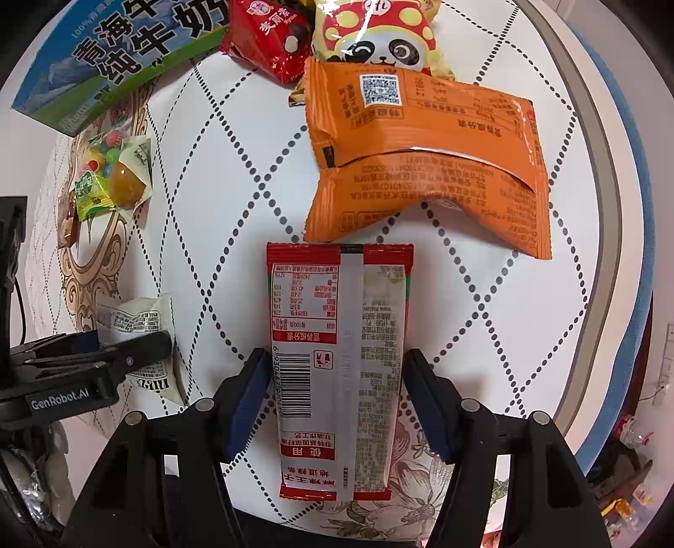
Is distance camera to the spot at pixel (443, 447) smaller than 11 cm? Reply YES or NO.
YES.
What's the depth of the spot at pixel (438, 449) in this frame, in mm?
About 64 mm.
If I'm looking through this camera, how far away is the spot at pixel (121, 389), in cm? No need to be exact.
About 17 cm.
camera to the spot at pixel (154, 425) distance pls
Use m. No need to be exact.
About 0.06 m.
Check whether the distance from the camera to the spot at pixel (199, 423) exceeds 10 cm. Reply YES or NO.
NO.
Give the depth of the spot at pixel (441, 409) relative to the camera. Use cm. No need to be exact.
About 7 cm.
